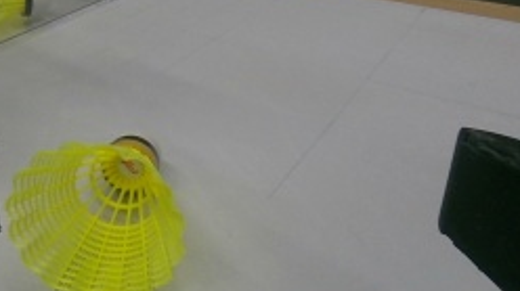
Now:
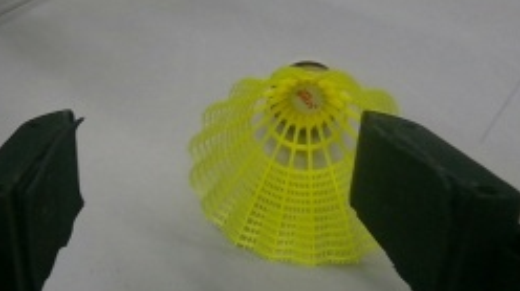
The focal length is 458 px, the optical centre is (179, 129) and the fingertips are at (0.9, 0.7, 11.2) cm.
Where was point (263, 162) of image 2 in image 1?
[87, 219]
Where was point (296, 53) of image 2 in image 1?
[141, 125]
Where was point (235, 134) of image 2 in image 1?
[59, 195]
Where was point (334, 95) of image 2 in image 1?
[147, 164]
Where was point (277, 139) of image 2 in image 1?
[103, 199]
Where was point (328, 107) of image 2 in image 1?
[145, 174]
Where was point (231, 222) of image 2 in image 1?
[51, 271]
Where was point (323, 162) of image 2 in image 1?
[137, 218]
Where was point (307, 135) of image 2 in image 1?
[130, 196]
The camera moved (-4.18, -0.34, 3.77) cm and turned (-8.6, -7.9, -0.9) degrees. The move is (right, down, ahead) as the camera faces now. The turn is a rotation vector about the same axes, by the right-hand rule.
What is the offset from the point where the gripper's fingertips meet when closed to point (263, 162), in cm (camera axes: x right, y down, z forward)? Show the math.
Same point in image 1: (87, 219)
Lens distortion: small
Corrected for the turn = (87, 219) rotated by (8.6, 7.9, 0.9) degrees = (152, 147)
Shift in x = 152 − 263 = -111 px
Pixels from centre = 152 − 179 = -27 px
Depth = (focal length × move right − pixels from centre × move ahead) / shift = (458 × (-4.18) − (-27) × 3.77) / (-111) = (-1914.44 − (-101.79)) / (-111) = -1812.65 / (-111) = 16.3 cm
Right of the camera = (x − centre x) × depth / focal length = (263 − 179) × 16.3 / 458 = 3.0 cm
Down from the camera = (y − centre y) × depth / focal length = (162 − 129) × 16.3 / 458 = 1.2 cm
Offset = (right, down, depth) − fingertips = (3.0, 1.2, 16.3) − (0.9, 0.7, 11.2) = (2.1, 0.5, 5.1) cm
Between the fingers? no
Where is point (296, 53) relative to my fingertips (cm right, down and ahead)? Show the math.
Same point in image 1: (141, 125)
Lens distortion: small
Corrected for the turn = (141, 125) rotated by (8.6, 7.9, 0.9) degrees = (205, 55)
Shift in x = 205 − 296 = -91 px
Pixels from centre = 205 − 179 = 26 px
Depth = (focal length × move right − pixels from centre × move ahead) / shift = (458 × (-4.18) − 26 × 3.77) / (-91) = (-1914.44 − 98.02) / (-91) = -2012.46 / (-91) = 22.1 cm
Right of the camera = (x − centre x) × depth / focal length = (296 − 179) × 22.1 / 458 = 5.6 cm
Down from the camera = (y − centre y) × depth / focal length = (53 − 129) × 22.1 / 458 = -3.7 cm
Offset = (right, down, depth) − fingertips = (5.6, -3.7, 22.1) − (0.9, 0.7, 11.2) = (4.7, -4.4, 10.9) cm
Between the fingers? no
